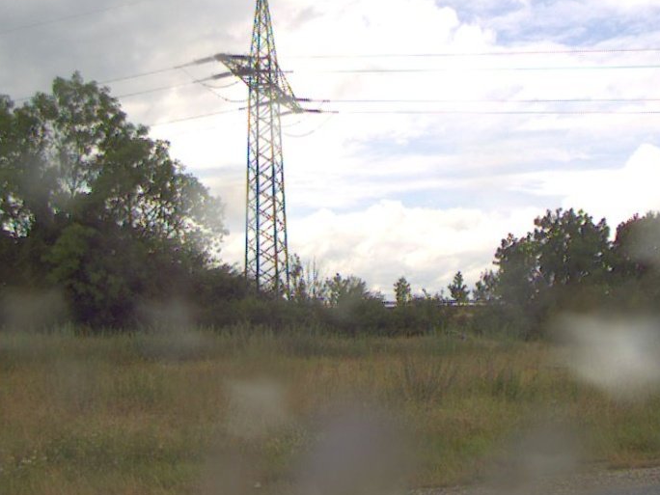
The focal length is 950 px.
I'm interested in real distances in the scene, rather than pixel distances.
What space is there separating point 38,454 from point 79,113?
38573 mm

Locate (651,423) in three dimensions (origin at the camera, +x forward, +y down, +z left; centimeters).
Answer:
(1238, 217, -411)

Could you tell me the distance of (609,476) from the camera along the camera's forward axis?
857cm

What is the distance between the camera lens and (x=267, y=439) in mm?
10041

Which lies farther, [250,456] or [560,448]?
[560,448]

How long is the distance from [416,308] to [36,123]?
2648 centimetres

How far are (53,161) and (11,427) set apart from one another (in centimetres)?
3355

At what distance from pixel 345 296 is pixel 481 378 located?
44.6m

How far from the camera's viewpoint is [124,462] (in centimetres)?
904

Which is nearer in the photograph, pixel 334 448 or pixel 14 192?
pixel 334 448

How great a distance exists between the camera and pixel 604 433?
1163 centimetres

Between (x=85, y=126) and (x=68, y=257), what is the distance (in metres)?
8.13

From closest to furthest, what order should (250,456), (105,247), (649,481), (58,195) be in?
1. (649,481)
2. (250,456)
3. (58,195)
4. (105,247)

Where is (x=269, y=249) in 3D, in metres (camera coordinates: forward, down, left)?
(65.52, 0.13, 4.22)

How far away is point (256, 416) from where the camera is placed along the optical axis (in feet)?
35.8

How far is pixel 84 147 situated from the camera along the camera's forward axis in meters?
44.7

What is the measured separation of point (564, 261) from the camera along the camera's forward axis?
81.2 metres

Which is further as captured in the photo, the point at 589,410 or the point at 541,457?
the point at 589,410

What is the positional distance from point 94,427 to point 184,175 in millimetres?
40496

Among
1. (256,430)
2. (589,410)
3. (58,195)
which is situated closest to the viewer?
(256,430)

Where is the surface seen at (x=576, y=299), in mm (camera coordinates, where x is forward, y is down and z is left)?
(78856, 4133, -19961)

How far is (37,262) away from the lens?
43611mm

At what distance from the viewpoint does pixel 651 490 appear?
7.79 meters
